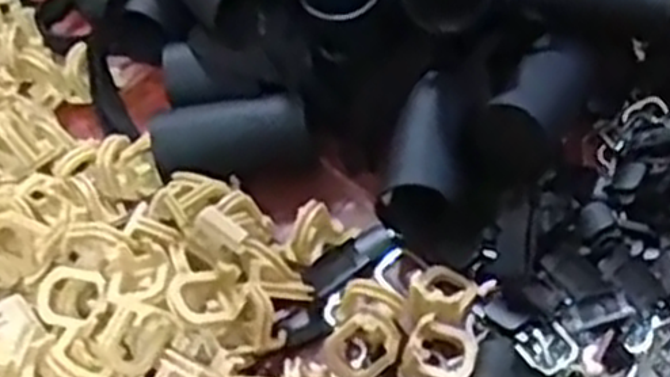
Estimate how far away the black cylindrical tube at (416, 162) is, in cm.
37.3
